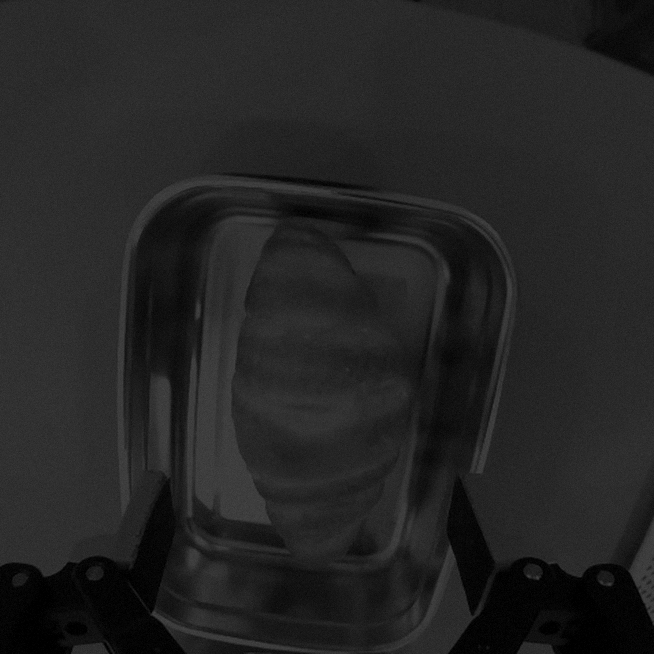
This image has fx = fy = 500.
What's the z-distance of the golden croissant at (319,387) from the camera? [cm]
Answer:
17 cm
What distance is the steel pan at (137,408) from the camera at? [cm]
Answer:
17 cm
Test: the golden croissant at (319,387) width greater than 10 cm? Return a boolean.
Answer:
False
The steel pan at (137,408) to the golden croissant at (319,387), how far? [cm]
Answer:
7 cm
